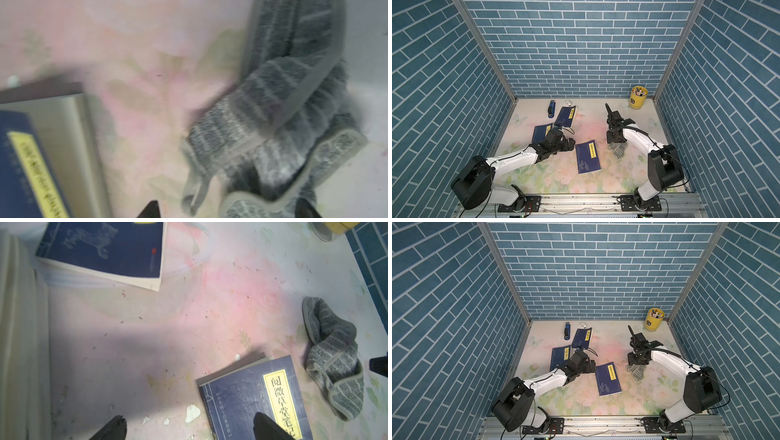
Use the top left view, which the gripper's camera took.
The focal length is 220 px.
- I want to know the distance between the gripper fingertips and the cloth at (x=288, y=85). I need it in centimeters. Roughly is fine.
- 6 centimeters.
